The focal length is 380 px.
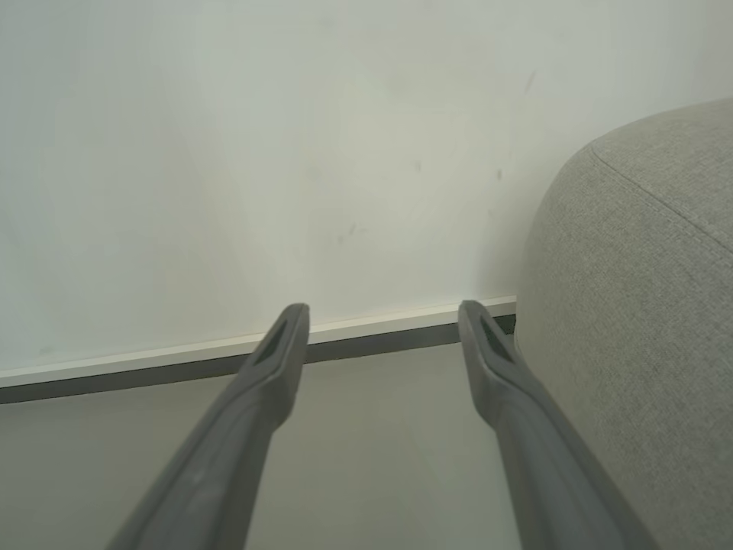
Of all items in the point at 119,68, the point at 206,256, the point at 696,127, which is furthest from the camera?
the point at 206,256

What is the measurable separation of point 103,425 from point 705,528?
68.5cm

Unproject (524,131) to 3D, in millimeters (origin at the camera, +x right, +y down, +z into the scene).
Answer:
(162, -147, 377)

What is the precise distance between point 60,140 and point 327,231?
0.934 ft

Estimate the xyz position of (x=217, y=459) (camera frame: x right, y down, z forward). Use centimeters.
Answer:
(-2.7, 3.4, 6.8)

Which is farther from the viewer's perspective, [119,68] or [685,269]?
[119,68]

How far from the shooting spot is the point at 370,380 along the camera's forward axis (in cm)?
51.7

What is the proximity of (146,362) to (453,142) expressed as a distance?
52.2 centimetres

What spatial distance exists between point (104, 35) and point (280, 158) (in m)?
0.179

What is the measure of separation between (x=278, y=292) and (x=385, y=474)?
0.262 m

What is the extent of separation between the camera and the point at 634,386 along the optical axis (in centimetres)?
16.8

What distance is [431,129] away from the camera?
382 millimetres

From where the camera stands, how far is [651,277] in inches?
6.75

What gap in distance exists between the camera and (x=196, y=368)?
0.581 metres

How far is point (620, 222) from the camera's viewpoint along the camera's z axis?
0.667 feet

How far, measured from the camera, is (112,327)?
21.33 inches

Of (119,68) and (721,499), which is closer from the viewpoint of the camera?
(721,499)

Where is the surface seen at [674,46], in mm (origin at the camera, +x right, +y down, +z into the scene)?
(286, -215, 327)

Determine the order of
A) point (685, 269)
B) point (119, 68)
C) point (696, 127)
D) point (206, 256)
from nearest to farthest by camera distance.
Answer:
point (685, 269) → point (696, 127) → point (119, 68) → point (206, 256)

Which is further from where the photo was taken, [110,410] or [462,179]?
[110,410]

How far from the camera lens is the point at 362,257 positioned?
0.467m

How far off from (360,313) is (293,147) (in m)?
0.227

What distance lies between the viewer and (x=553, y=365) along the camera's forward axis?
26.4 cm
